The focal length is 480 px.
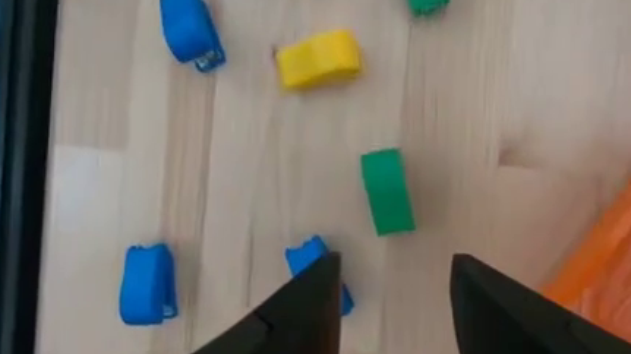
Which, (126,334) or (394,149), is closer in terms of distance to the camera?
(394,149)

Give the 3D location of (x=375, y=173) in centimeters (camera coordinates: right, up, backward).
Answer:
(2.6, 0.1, -20.3)

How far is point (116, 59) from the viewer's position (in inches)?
10.12

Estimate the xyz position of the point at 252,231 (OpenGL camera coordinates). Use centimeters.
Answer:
(-3.1, -2.7, -23.8)

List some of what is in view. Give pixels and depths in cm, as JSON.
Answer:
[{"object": "green stapler", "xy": [388, 192], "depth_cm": 20.2}]

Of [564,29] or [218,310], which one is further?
[218,310]

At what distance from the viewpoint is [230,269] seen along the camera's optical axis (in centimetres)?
24.0

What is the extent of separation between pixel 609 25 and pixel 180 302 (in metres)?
0.242

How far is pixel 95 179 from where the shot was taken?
0.849 feet

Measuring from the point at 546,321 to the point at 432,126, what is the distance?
0.518 feet

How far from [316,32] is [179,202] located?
109mm

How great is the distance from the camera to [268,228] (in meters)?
0.236

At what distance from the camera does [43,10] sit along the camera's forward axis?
26.7 centimetres

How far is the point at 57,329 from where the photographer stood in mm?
263

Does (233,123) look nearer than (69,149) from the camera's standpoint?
Yes

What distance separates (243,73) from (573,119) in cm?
15.6

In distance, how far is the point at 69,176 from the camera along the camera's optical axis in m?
0.262

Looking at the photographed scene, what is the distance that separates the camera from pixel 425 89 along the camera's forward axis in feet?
0.719
